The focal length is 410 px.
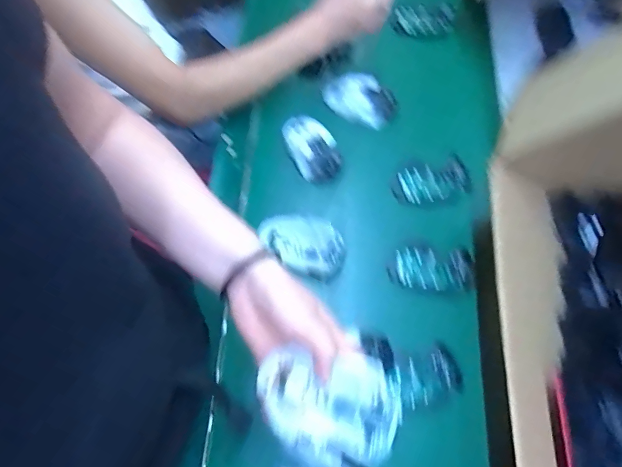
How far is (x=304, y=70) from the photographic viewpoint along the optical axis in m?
0.676

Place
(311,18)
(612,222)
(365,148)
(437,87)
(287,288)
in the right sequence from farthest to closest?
(437,87)
(365,148)
(311,18)
(612,222)
(287,288)

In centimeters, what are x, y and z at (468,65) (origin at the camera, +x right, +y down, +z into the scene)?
(28.3, -30.2, 73.8)

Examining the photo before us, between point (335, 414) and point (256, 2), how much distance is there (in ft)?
3.422

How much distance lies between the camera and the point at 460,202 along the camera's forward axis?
628 mm

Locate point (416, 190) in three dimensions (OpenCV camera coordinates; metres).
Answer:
(0.160, -0.065, 0.621)

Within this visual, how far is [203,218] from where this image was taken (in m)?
0.350

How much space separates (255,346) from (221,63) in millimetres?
447

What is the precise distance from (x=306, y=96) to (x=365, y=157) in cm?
14.0

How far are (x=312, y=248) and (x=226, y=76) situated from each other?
0.297 metres

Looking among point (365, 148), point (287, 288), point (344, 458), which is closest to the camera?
point (287, 288)

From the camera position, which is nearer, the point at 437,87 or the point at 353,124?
the point at 353,124

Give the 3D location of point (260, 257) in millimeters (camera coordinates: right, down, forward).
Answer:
(-41, 20, 340)

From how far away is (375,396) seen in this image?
0.333 meters

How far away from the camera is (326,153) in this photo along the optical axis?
24.30 inches

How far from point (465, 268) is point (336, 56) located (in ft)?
1.405

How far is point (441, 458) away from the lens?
0.481 meters

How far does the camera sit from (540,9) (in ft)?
2.545

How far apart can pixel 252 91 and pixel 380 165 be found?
244 millimetres

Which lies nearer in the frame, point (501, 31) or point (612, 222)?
point (612, 222)

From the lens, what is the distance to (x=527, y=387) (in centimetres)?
51.7

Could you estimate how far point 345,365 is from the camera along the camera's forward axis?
337 millimetres

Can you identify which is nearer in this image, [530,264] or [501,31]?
[530,264]
